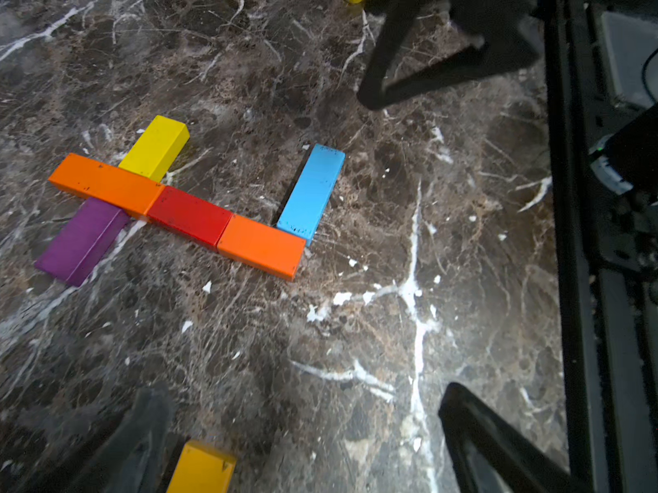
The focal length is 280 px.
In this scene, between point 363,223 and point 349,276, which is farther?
point 363,223

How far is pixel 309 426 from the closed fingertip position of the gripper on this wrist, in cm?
9.7

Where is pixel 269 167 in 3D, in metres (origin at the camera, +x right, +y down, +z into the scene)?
(-0.055, -0.067, 0.246)

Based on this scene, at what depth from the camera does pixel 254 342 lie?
0.188 m

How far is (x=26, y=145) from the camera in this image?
0.717 ft

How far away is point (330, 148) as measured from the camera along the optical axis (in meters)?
0.264

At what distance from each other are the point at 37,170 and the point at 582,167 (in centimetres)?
49.5

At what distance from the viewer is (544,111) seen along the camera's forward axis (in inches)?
12.66

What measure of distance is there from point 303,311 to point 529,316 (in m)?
0.169

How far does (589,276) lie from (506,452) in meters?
0.244

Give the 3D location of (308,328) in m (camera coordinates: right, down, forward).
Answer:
(-0.016, 0.054, 0.197)

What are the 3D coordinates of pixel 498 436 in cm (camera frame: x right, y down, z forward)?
(4.1, 4.4, 7.5)

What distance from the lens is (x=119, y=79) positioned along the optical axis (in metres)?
0.263

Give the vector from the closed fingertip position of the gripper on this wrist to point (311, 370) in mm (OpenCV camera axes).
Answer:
(-2, 30, 91)

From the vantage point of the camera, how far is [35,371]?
6.28 inches

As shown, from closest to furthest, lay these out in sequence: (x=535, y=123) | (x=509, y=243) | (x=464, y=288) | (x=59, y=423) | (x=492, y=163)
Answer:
(x=59, y=423), (x=464, y=288), (x=509, y=243), (x=492, y=163), (x=535, y=123)

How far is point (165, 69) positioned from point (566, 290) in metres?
0.423

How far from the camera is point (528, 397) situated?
202 mm

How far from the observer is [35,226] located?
0.194 meters

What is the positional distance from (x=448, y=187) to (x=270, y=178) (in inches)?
6.37

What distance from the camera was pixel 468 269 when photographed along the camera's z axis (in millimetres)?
233

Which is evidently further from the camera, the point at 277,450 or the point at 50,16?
the point at 50,16

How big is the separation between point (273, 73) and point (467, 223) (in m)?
0.244

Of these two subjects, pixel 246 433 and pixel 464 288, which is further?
pixel 464 288

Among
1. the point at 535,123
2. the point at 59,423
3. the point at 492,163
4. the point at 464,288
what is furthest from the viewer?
the point at 535,123

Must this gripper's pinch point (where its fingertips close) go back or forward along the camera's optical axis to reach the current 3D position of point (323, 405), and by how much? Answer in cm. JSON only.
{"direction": "forward", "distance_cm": 8.4}

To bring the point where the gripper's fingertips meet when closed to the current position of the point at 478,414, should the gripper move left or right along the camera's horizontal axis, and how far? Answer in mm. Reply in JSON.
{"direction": "right", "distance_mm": 51}
